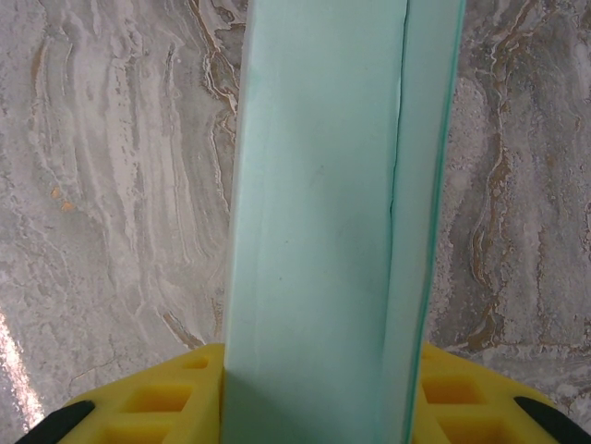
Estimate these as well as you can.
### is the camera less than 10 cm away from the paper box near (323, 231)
yes

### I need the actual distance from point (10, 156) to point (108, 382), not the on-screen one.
10.8 cm

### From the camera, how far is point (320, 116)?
7.9 cm

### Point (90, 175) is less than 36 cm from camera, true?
yes

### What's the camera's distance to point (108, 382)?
16.1 cm

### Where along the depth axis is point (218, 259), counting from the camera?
17.7 cm

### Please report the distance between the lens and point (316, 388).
7.0 cm

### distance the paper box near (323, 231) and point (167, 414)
4.4 cm

